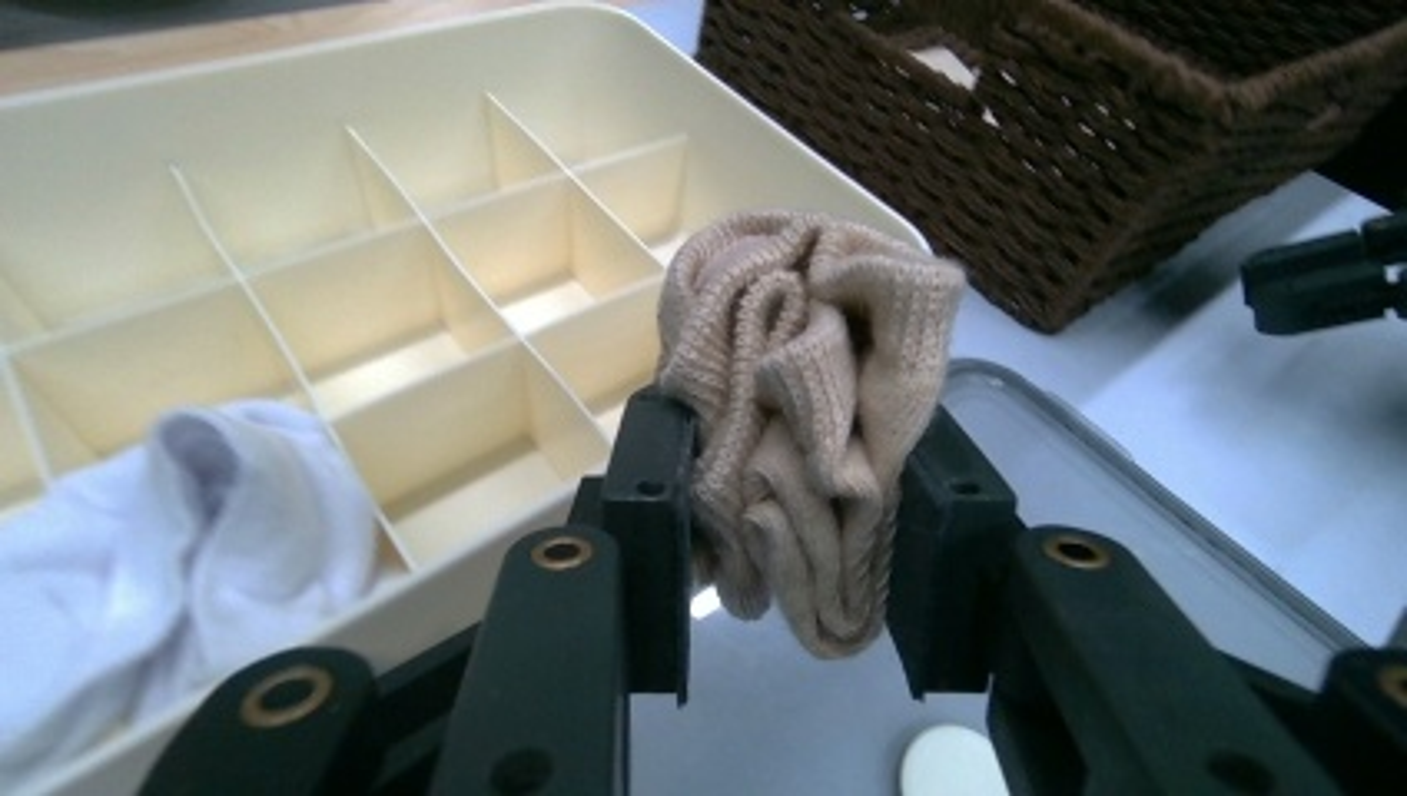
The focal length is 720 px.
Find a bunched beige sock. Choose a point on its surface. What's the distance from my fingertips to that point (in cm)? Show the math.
Where the fingertips would meet: pixel (765, 446), depth ≈ 11.4 cm
Bunched beige sock: pixel (808, 416), depth ≈ 8.4 cm
Forward = object depth - fingertip depth = 8.4 - 11.4 = -3.0 cm
Right of the fingertips ≈ 0.2 cm
Down from the fingertips ≈ -0.5 cm
Straight-line distance = √(forward² + right² + down²) = √((-3.0)² + 0.2² + (-0.5)²) = 3.0 cm
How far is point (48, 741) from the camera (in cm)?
12.2
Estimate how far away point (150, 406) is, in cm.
21.8
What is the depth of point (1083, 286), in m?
0.30
